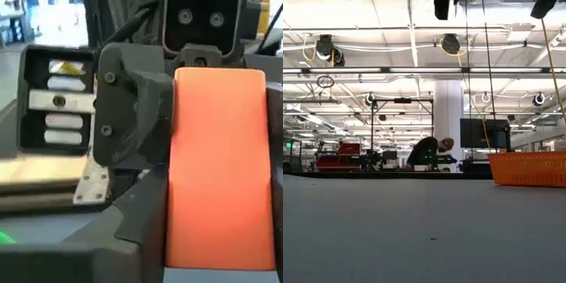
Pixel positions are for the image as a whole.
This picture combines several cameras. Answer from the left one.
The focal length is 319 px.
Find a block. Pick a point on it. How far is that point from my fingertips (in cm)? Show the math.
Where the fingertips would meet: at (214, 184), depth ≈ 11.0 cm
Block: at (219, 170), depth ≈ 9.1 cm
Ahead = object depth − fingertip depth = 9.1 − 11.0 = -1.9 cm
Right of the fingertips ≈ 0.0 cm
Down from the fingertips ≈ -0.7 cm
Straight-line distance = √(ahead² + right² + down²) = √((-1.9)² + 0.0² + (-0.7)²) = 2.0 cm
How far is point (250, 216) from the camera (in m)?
0.09
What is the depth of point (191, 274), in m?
0.39
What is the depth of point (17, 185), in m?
0.54
